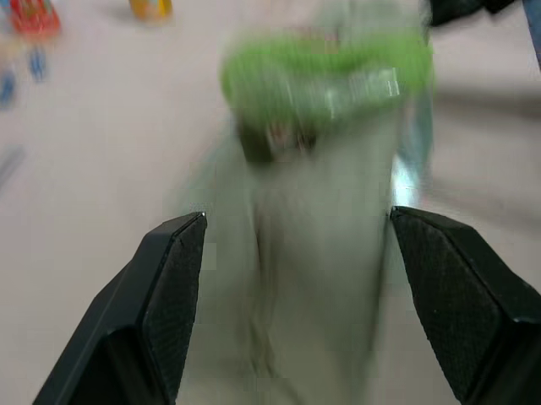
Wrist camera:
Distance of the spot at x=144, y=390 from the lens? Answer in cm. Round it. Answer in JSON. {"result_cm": 6}
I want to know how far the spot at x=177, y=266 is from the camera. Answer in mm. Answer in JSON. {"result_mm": 75}
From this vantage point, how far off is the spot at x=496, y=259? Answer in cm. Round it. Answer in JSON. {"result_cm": 7}
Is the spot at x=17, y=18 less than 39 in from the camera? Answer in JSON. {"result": true}
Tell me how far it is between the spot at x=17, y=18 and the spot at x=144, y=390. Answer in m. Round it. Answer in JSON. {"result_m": 0.59}
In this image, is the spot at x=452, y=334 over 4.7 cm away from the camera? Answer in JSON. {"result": true}
